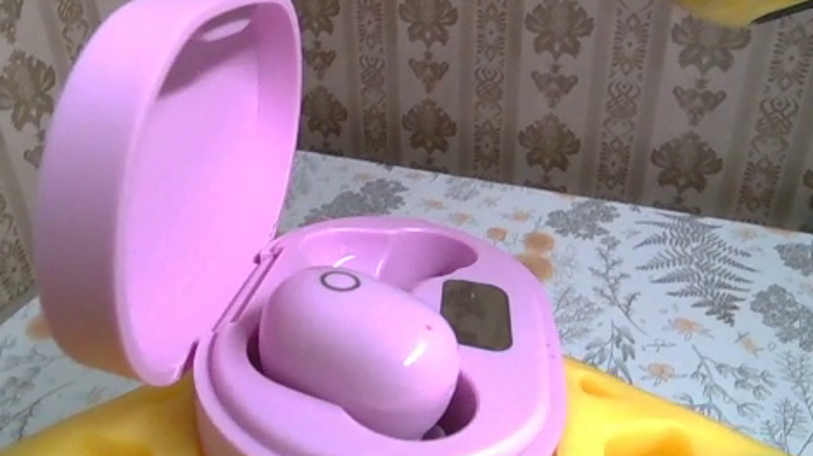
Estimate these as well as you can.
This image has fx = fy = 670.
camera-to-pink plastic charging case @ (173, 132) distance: 0.089 m
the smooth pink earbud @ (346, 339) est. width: 0.014 m
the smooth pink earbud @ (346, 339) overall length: 0.023 m
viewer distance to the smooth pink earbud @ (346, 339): 0.072 m
